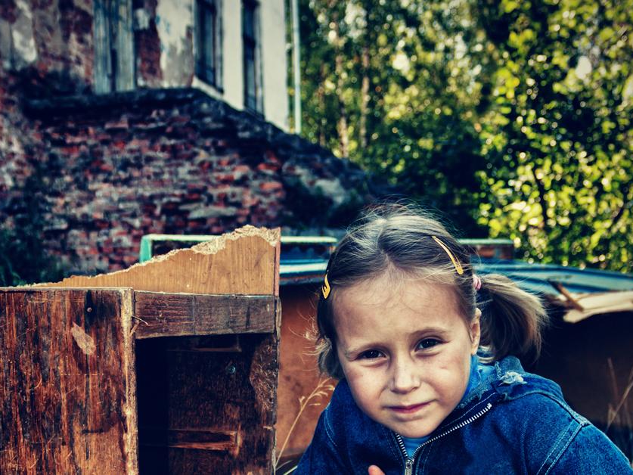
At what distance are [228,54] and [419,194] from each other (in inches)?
169

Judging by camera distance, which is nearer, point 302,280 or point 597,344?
point 302,280

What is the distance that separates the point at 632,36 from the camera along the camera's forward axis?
614cm

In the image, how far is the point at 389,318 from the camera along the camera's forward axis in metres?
1.43

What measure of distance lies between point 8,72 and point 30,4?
69 cm

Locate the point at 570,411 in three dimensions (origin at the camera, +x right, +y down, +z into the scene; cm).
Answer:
(60, 41, 137)

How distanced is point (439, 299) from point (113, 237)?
4.62 metres

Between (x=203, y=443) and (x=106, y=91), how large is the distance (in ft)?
18.6

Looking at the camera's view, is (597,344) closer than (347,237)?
No

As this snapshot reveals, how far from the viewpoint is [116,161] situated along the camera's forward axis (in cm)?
546

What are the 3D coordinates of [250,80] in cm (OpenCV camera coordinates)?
(-117, -278, 1030)

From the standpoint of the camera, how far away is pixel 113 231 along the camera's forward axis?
5517 mm

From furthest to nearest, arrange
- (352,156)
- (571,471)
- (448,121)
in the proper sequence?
(352,156), (448,121), (571,471)

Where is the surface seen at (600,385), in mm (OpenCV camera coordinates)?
(1662, 867, 3441)

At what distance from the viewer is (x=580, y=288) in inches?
129

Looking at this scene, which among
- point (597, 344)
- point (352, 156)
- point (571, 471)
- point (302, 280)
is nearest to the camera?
point (571, 471)

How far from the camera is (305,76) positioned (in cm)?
1878

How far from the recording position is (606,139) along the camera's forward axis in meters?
5.96

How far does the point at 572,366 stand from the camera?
3.51 meters

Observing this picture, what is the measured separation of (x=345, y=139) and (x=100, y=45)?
1290 centimetres

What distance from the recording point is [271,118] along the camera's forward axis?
35.4ft

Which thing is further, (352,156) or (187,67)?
(352,156)

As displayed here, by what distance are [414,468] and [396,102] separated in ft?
59.0
